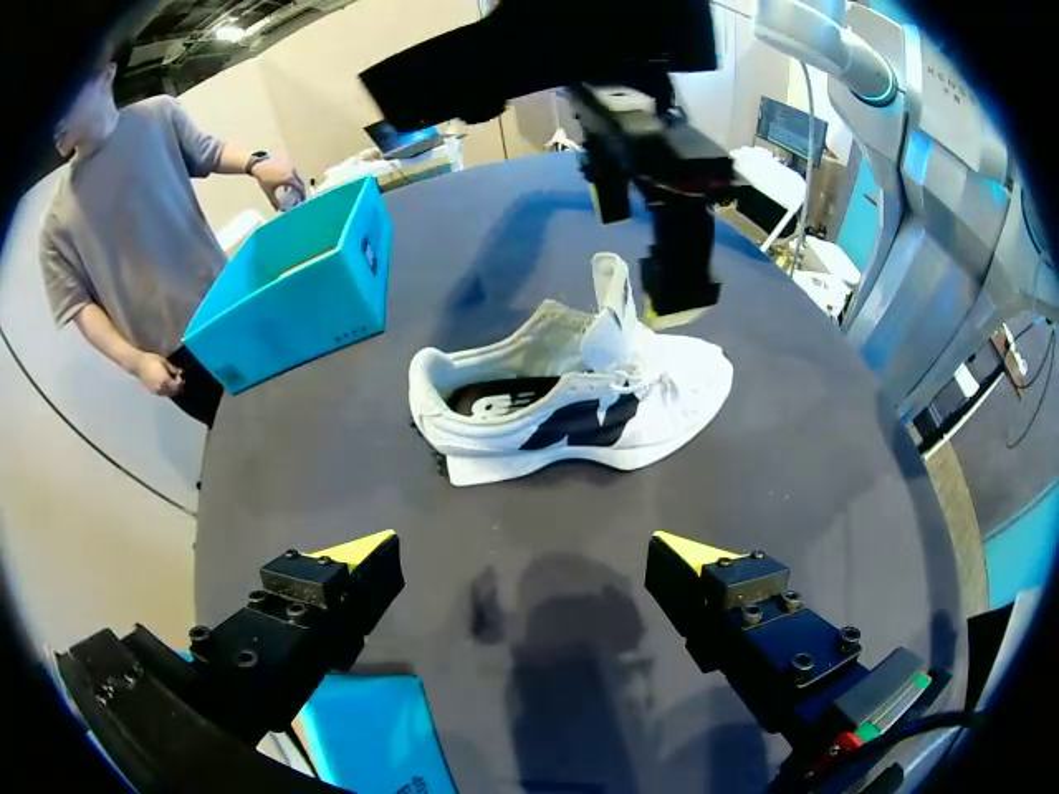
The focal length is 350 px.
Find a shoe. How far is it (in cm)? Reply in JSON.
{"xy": [571, 387], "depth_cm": 23.7}
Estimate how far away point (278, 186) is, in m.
0.569
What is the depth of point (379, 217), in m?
0.537
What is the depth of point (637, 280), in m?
0.444
